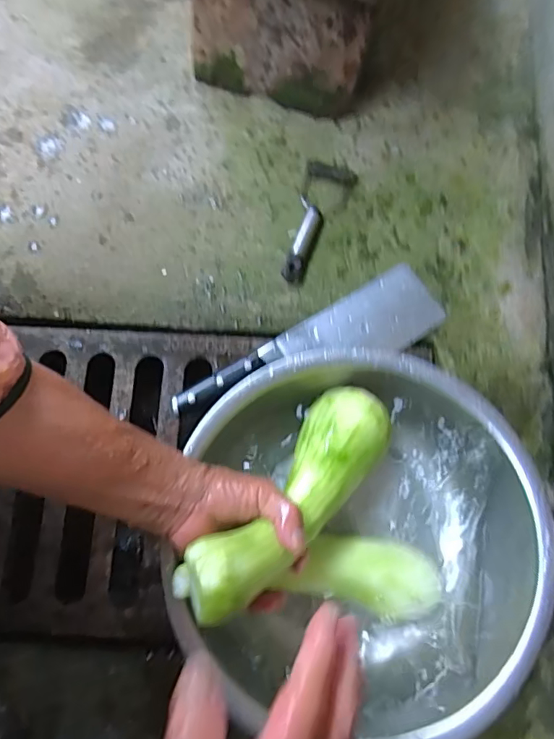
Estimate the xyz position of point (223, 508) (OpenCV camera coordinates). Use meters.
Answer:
(-0.040, 0.104, 0.374)

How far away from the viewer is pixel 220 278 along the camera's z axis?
56.8 centimetres

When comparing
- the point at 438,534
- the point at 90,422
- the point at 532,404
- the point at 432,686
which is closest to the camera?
the point at 90,422

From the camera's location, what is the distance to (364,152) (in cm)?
61.6

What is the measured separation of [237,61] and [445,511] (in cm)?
55.7

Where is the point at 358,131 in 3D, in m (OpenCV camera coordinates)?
(0.102, -0.298, 0.626)

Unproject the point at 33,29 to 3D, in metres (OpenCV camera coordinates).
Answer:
(-0.317, -0.443, 0.651)

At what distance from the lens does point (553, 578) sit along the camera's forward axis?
42.1cm

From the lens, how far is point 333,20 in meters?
0.528

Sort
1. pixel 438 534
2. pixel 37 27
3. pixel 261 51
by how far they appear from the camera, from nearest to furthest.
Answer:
pixel 438 534 → pixel 261 51 → pixel 37 27

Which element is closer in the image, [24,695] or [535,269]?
[24,695]

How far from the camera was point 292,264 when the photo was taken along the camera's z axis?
55.0 centimetres

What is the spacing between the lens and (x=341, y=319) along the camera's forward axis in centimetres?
54.8

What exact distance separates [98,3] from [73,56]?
99 mm

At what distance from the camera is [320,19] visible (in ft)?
1.741

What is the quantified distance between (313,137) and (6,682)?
673mm

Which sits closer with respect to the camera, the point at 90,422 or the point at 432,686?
the point at 90,422

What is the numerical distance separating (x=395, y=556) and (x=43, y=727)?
0.357 metres

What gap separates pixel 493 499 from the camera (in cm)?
44.4

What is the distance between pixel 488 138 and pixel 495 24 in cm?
17.1

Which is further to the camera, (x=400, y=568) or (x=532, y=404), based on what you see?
(x=532, y=404)

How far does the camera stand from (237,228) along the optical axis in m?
0.584

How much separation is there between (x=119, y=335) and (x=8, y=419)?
0.871 ft
